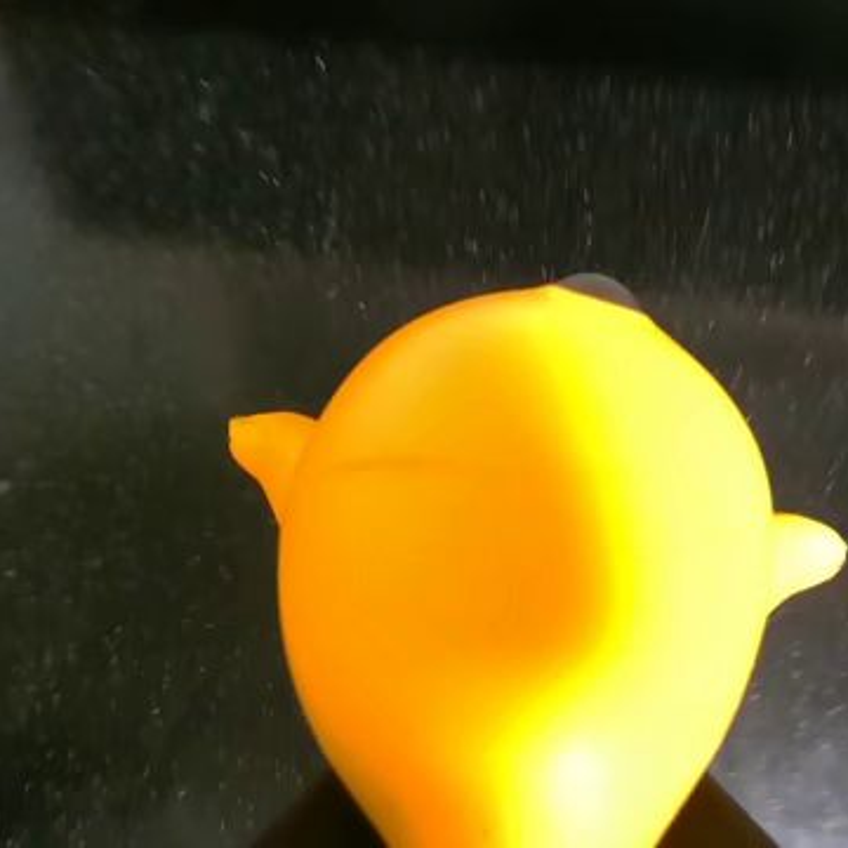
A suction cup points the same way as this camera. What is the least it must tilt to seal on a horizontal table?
19°

